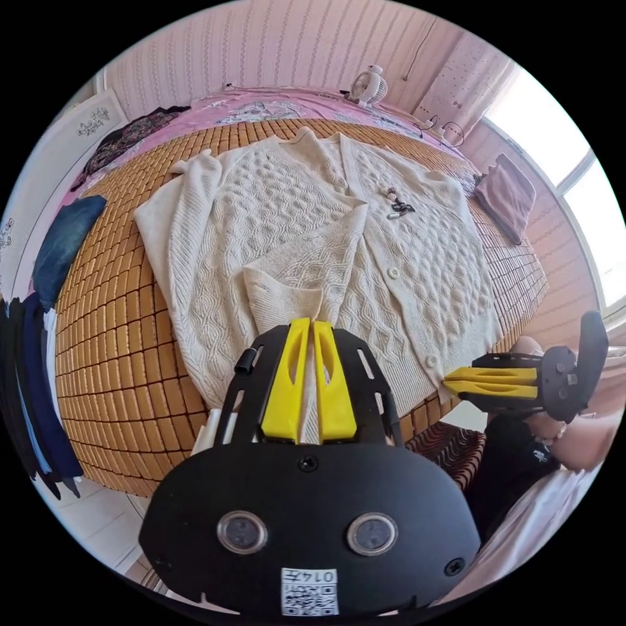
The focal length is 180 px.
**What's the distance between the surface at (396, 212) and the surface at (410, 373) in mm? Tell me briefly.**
My estimate is 239 millimetres.

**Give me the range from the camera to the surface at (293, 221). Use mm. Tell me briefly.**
Its depth is about 204 millimetres.

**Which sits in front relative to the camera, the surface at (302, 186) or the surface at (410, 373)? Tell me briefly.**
The surface at (410, 373), it seems.

